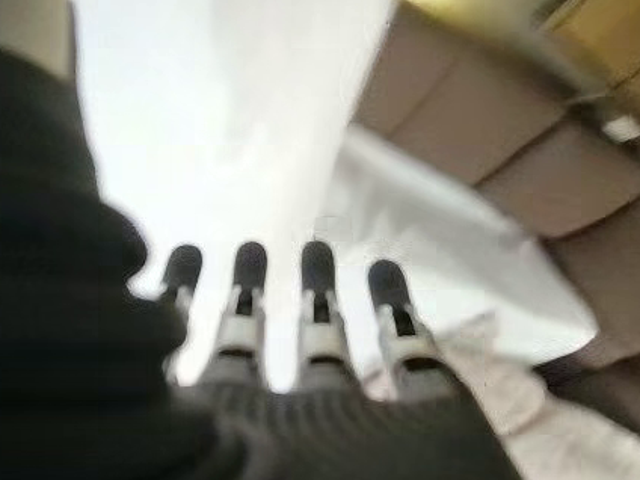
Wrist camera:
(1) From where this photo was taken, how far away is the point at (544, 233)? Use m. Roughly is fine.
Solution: Looks like 0.73 metres.
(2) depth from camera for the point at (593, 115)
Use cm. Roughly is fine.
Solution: 62 centimetres, roughly.
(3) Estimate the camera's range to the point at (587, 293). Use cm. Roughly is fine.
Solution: The point at (587, 293) sits about 73 centimetres away.
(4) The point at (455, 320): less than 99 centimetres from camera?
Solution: yes
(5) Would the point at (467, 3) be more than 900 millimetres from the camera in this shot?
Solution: no
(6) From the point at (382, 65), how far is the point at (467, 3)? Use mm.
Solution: Best guess: 211 millimetres.
